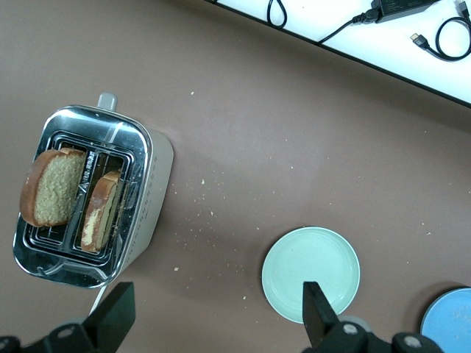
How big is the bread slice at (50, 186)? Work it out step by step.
True size ≈ 10.3 cm
Opposite edges: (39, 226), (61, 148)
Apparent size = √((61 − 39)² + (226 − 148)²) = 81 px
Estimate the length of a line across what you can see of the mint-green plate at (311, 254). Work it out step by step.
True size ≈ 20.0 cm
Opposite edges: (263, 284), (359, 261)
Apparent size = √((359 − 263)² + (284 − 261)²) = 99 px
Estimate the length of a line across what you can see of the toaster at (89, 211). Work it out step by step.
True size ≈ 24.5 cm
Opposite edges: (70, 284), (116, 113)
Apparent size = √((116 − 70)² + (284 − 113)²) = 177 px
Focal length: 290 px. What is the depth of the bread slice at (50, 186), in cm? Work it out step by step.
Distance = focal length × true size ÷ apparent size = 290 × 10.3 ÷ 81 = 36.9 cm
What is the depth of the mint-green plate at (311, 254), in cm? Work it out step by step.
Distance = focal length × true size ÷ apparent size = 290 × 20.0 ÷ 99 = 58.6 cm
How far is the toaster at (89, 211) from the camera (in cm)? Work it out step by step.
Distance = focal length × true size ÷ apparent size = 290 × 24.5 ÷ 177 = 40.1 cm
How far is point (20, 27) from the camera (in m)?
0.546
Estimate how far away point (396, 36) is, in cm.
57.6
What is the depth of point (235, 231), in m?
0.581
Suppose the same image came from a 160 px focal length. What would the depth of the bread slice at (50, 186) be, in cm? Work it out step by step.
Distance = focal length × true size ÷ apparent size = 160 × 10.3 ÷ 81 = 20.3 cm
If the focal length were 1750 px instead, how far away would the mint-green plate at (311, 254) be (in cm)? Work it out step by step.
Distance = focal length × true size ÷ apparent size = 1750 × 20.0 ÷ 99 = 353.5 cm
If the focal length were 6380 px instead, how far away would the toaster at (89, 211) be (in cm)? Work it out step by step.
Distance = focal length × true size ÷ apparent size = 6380 × 24.5 ÷ 177 = 883.1 cm
